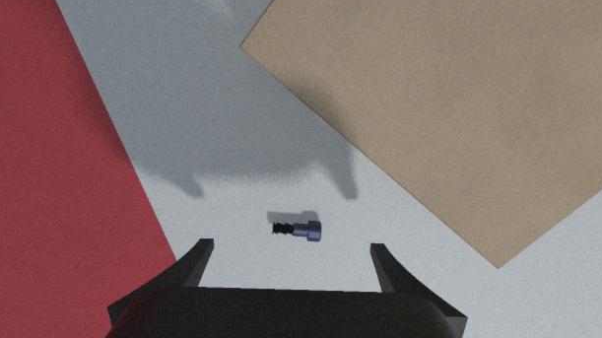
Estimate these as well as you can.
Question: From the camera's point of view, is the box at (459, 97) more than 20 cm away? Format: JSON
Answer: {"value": false}

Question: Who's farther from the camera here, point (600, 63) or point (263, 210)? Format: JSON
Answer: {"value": "point (263, 210)"}

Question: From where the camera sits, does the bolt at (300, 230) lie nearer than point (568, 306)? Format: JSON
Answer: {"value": true}

